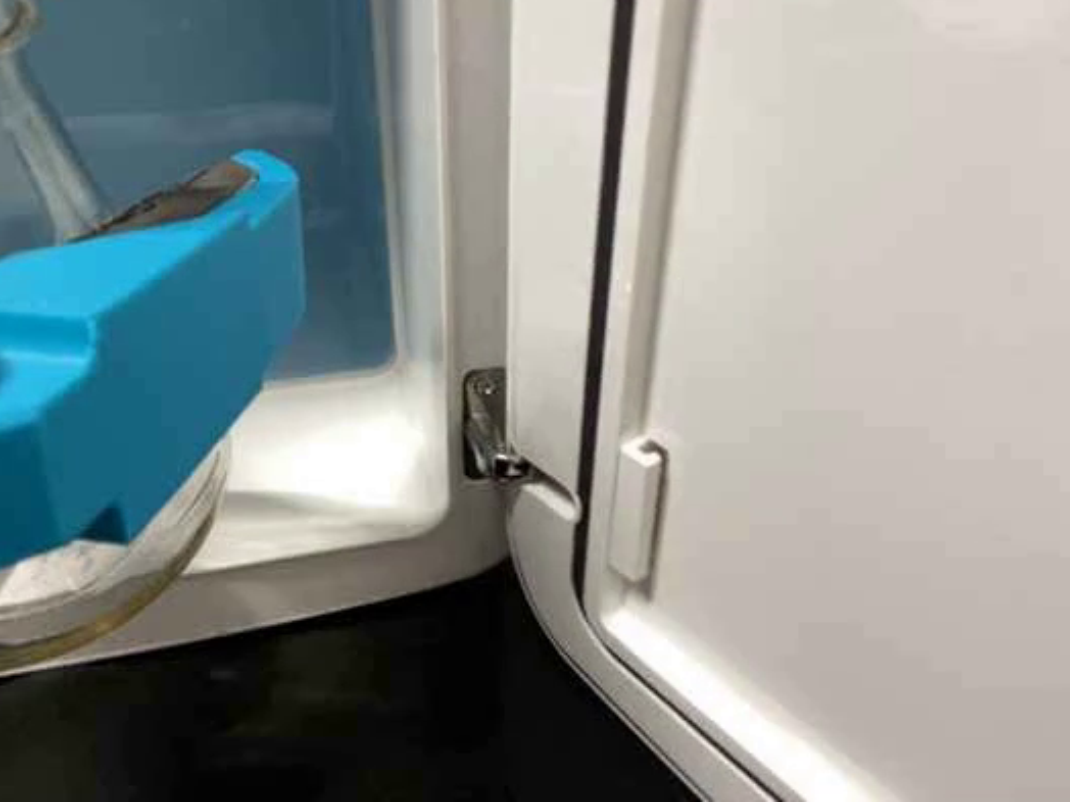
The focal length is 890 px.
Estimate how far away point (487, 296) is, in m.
0.212
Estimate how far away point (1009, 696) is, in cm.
13.6
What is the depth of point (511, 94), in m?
0.180
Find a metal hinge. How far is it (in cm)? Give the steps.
Pixel: (493, 460)
Edges: (491, 368), (499, 482)
Span in the image = √((499 − 491)² + (482 − 368)²) = 114 px
Physical span ≈ 2.8 cm
Depth = focal length × physical span ÷ span in the image = 890 × 2.8 ÷ 114 = 21.9 cm
